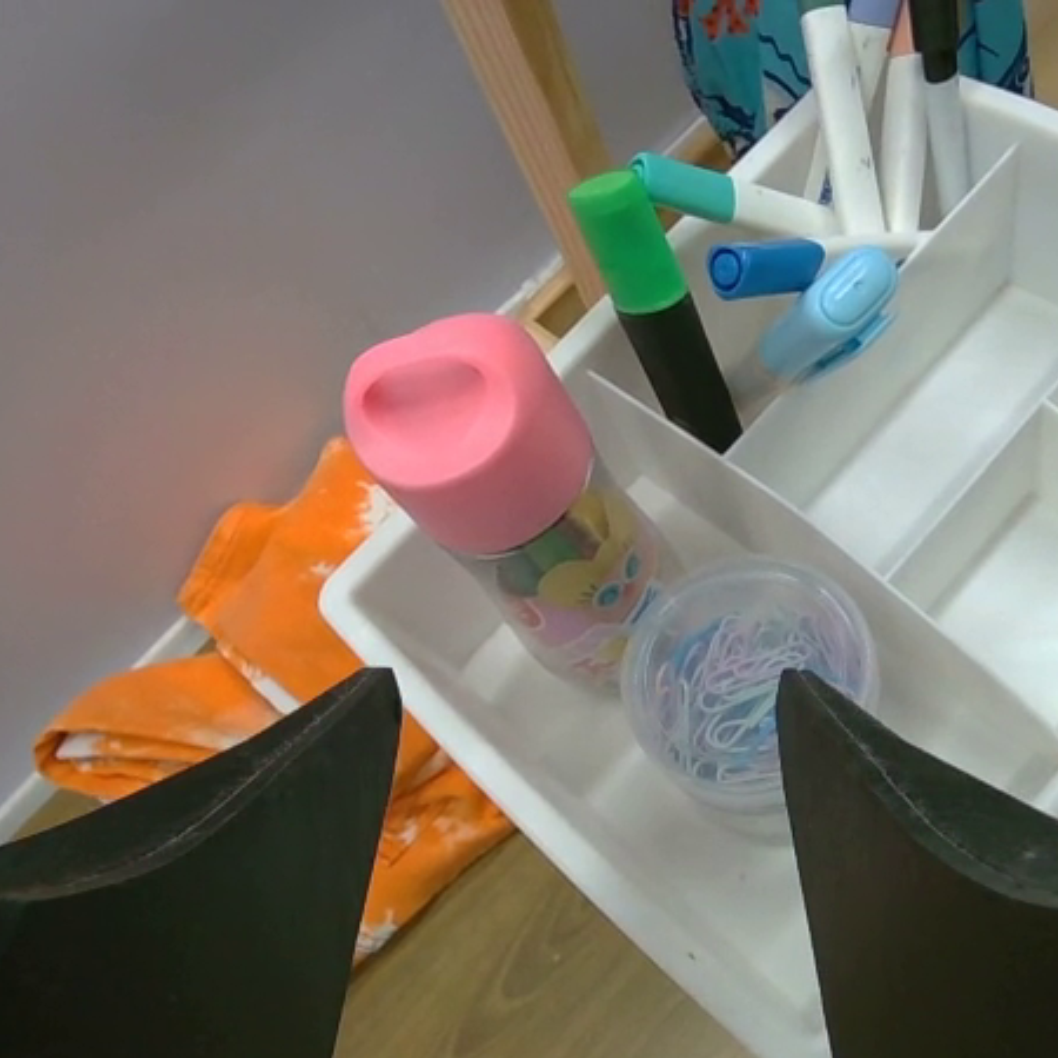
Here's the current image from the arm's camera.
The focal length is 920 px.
Along the camera's viewing axis, the orange cloth is 483 mm out.
The pink-capped jar has a width of 38 mm.
The pink-capped jar appears at a camera distance of 171 mm.
The segment joining the pink-capped jar at (464, 424) and the orange cloth at (139, 727) has a length of 400 mm.
